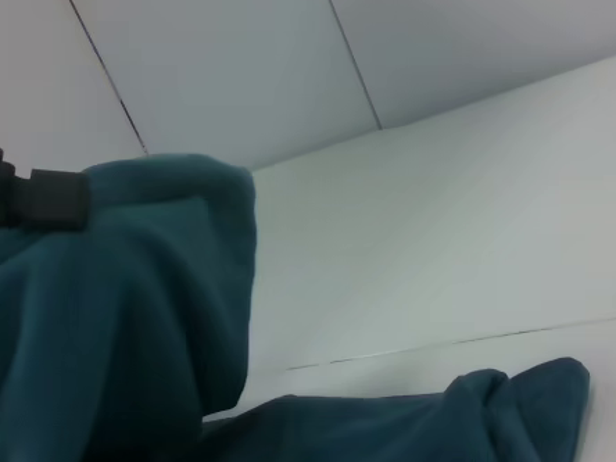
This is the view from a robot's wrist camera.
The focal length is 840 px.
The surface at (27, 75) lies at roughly 1174 millimeters from the camera.
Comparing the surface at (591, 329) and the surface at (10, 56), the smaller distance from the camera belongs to the surface at (591, 329).
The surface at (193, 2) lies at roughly 1179 millimeters from the camera.
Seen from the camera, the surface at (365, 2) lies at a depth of 1055 millimeters.
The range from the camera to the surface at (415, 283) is 574 millimeters.
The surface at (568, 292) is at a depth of 472 millimeters.
